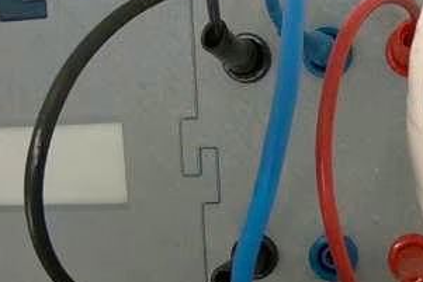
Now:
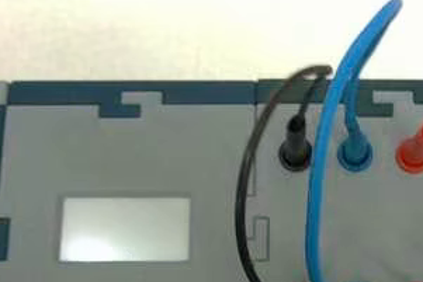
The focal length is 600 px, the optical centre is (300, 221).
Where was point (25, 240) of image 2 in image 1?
out of view
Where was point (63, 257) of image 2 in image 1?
out of view
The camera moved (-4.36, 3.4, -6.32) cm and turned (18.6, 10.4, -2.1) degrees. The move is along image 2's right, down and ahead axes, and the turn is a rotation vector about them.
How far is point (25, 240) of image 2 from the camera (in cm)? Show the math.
Match in image 1: out of view, so can't triangulate
Depth by eye ≈ 22.8 cm
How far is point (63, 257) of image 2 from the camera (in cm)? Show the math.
Match in image 1: out of view, so can't triangulate
Depth by eye ≈ 22.7 cm
